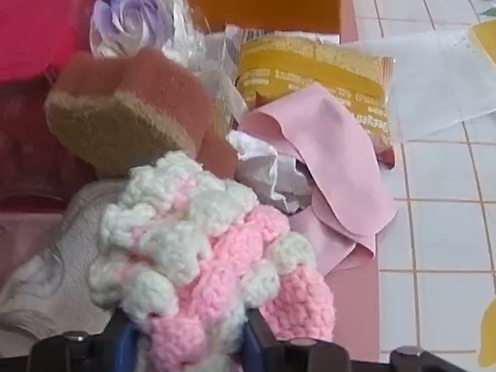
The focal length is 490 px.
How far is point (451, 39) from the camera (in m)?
0.317
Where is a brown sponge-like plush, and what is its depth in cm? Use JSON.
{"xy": [117, 111], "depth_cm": 19.9}
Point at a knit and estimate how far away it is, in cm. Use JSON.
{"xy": [189, 252], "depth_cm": 12.5}
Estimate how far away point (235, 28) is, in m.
0.323
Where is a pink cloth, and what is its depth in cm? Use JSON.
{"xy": [309, 126], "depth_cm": 26.4}
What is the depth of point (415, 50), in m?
0.319
